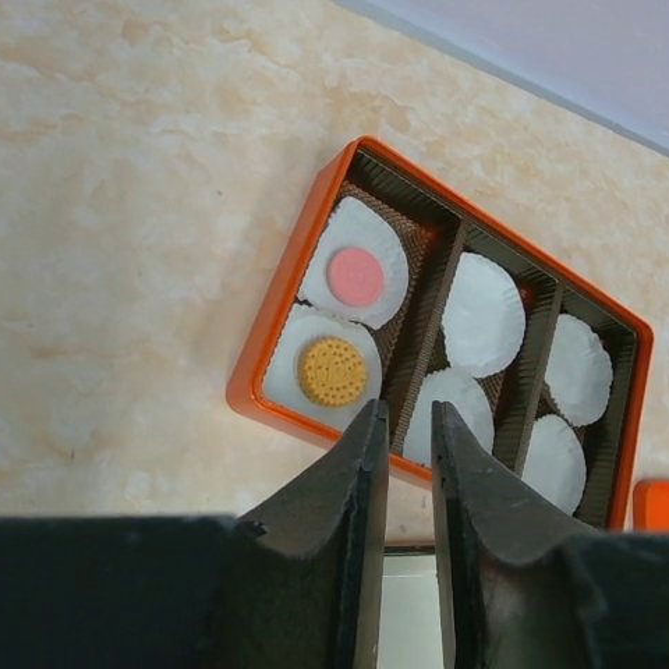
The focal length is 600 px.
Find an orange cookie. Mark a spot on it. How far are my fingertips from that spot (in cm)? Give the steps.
Where the fingertips would meet: at (408, 413), depth ≈ 14.9 cm
Orange cookie: at (331, 358), depth ≈ 41.6 cm
Forward = object depth - fingertip depth = 41.6 - 14.9 = 26.7 cm
Right of the fingertips ≈ -5.3 cm
Down from the fingertips ≈ -0.3 cm
Straight-line distance = √(forward² + right² + down²) = √(26.7² + (-5.3)² + (-0.3)²) = 27.2 cm
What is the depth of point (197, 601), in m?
0.03
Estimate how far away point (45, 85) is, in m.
0.36
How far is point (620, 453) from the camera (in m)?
0.51
